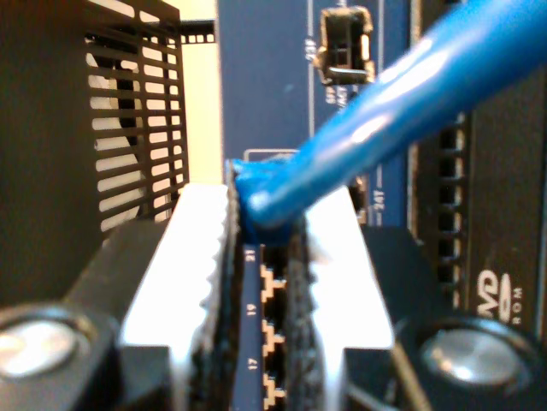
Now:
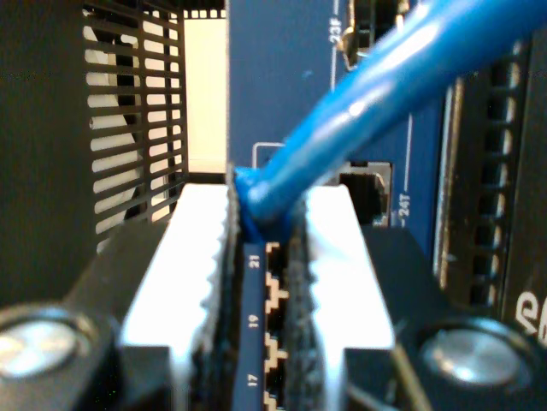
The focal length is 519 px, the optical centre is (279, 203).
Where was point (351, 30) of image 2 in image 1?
[324, 49]
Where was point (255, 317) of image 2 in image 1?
[253, 306]
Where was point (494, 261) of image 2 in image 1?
[456, 244]
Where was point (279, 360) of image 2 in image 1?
[276, 344]
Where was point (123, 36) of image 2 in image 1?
[123, 62]
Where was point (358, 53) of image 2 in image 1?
[331, 69]
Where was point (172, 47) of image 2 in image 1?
[170, 69]
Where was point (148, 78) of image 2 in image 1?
[148, 99]
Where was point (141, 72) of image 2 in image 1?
[141, 94]
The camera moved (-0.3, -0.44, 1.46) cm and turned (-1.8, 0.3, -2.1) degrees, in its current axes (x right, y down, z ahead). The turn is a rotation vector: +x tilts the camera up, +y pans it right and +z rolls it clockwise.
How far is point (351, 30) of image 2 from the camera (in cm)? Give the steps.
Same point in image 1: (324, 49)
Lens distortion: small
Without the rotation = (324, 49) rotated by (1.8, -0.3, 2.1) degrees = (328, 33)
Disparity in x = 328 − 351 = -23 px
Pixels from centre = 328 − 279 = 49 px
Depth = (focal length × move right − pixels from centre × move ahead) ÷ disparity = (519 × (-0.3) − 49 × 1.46) ÷ (-23) = (-155.7 − 71.54) ÷ (-23) = -227.24 ÷ (-23) = 9.9 cm
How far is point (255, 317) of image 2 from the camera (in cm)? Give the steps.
Same point in image 1: (253, 306)
Lens distortion: small
Without the rotation = (253, 306) rotated by (1.8, -0.3, 2.1) degrees = (247, 288)
Disparity in y = 288 − 317 = -29 px
Pixels from centre = 288 − 203 = 85 px
Depth = (focal length × move down − pixels from centre × move ahead) ÷ disparity = (519 × (-0.44) − 85 × 1.46) ÷ (-29) = (-228.36 − 124.1) ÷ (-29) = -352.46 ÷ (-29) = 12.2 cm
